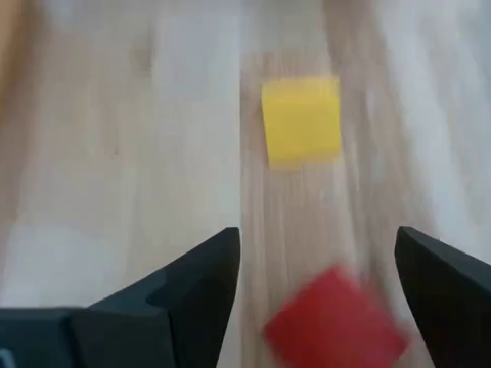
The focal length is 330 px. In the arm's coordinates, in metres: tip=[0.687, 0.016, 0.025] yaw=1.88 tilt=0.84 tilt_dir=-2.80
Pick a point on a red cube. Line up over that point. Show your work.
Red cube: pixel (336, 319)
Spot straight below the gripper: (319, 255)
Gap right in the picture ≈ 0.004 m
Gap up in the picture ≈ -0.022 m
Picture right, in the arm's axes = (cos(yaw), sin(yaw)) = (cos(1.88), sin(1.88)) = (-0.304, 0.953)
Picture up, in the arm's axes = (-sin(yaw), cos(yaw)) = (-0.953, -0.304)
Move = gap right · picture right + gap up · picture up = 0.004 · (-0.304, 0.953) + (-0.022) · (-0.953, -0.304) = (0.020, 0.010) m
Target = tip + move = (0.687, 0.016) + (0.020, 0.010) = (0.707, 0.026) m
Distance to move = √(0.020² + 0.010²) = 0.022 m
Already lined up (within 0.02 m)? 0.022 ≥ 0.02, so no
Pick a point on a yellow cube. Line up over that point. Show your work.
Yellow cube: pixel (301, 121)
Spot straight below the gripper: (319, 255)
Gap right in the picture ≈ -0.006 m
Gap up in the picture ≈ 0.050 m
Picture right, in the arm's axes = (cos(yaw), sin(yaw)) = (cos(1.88), sin(1.88)) = (-0.304, 0.953)
Picture up, in the arm's axes = (-sin(yaw), cos(yaw)) = (-0.953, -0.304)
Move = gap right · picture right + gap up · picture up = -0.006 · (-0.304, 0.953) + 0.050 · (-0.953, -0.304) = (-0.046, -0.021) m
Target = tip + move = (0.687, 0.016) + (-0.046, -0.021) = (0.641, -0.005) m
Distance to move = √((-0.046)² + (-0.021)²) = 0.051 m
Already lined up (within 0.02 m)? 0.051 ≥ 0.02, so no
